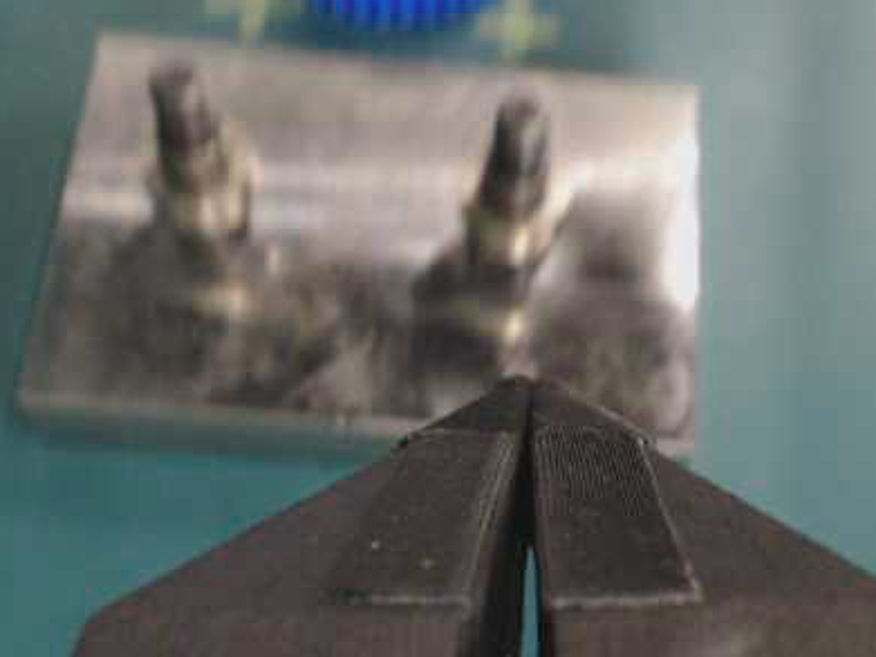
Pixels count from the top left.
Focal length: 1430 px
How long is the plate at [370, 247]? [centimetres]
14.8 centimetres.
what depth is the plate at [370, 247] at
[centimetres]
33.0 centimetres.
